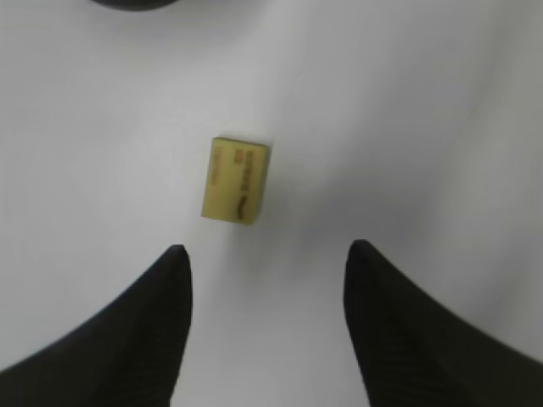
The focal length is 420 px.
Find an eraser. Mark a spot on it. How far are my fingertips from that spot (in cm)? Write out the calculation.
Where the fingertips would meet: pixel (269, 275), depth ≈ 12.1 cm
Eraser: pixel (238, 164), depth ≈ 15.3 cm
Forward = object depth − fingertip depth = 15.3 − 12.1 = 3.2 cm
Right of the fingertips ≈ -1.2 cm
Down from the fingertips ≈ -3.4 cm
Distance = √(forward² + right² + down²) = √(3.2² + (-1.2)² + (-3.4)²) = 4.8 cm
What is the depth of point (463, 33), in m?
0.152
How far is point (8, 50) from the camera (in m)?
0.157
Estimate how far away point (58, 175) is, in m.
0.166
